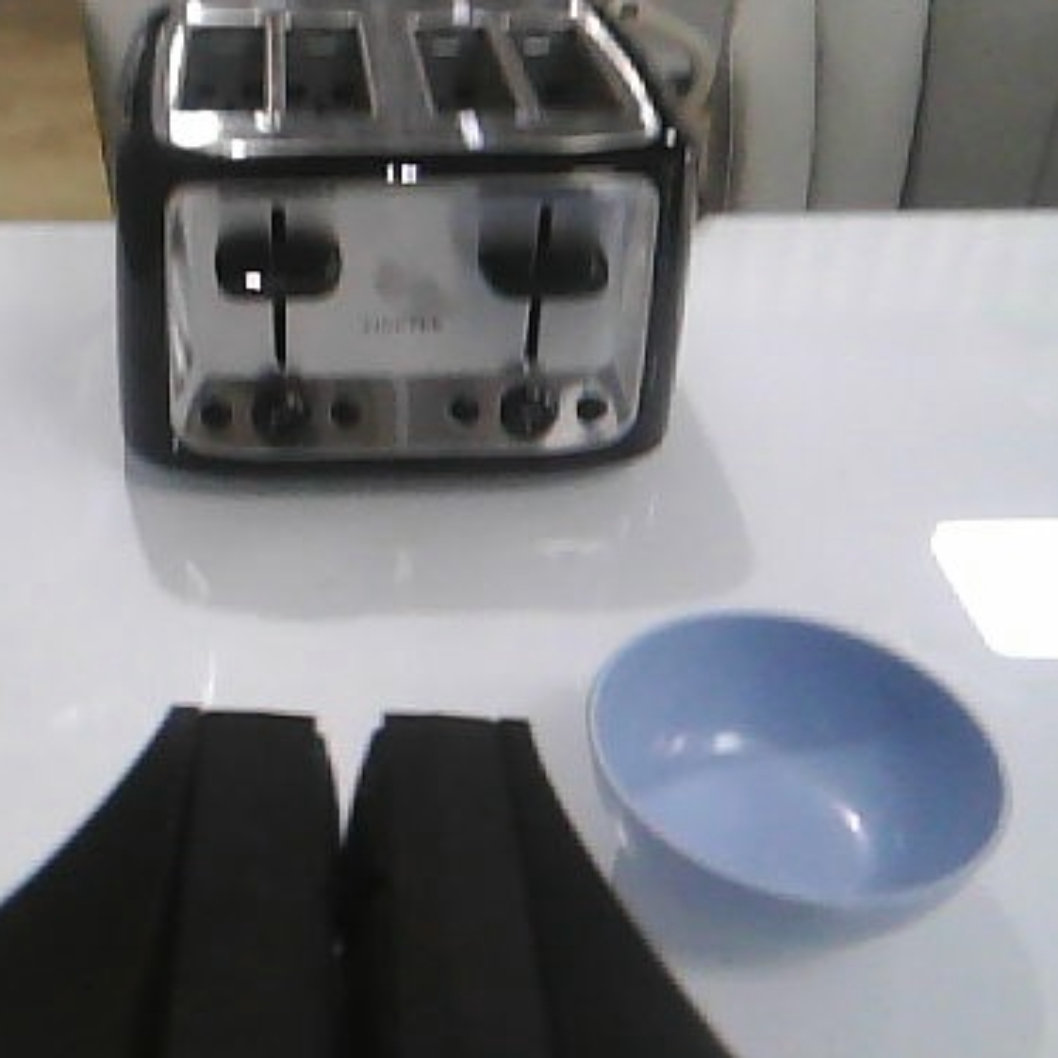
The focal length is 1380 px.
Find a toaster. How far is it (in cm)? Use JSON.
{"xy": [408, 213], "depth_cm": 59.0}
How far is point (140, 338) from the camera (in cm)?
62.5
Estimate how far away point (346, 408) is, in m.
0.64
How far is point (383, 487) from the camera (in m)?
0.68
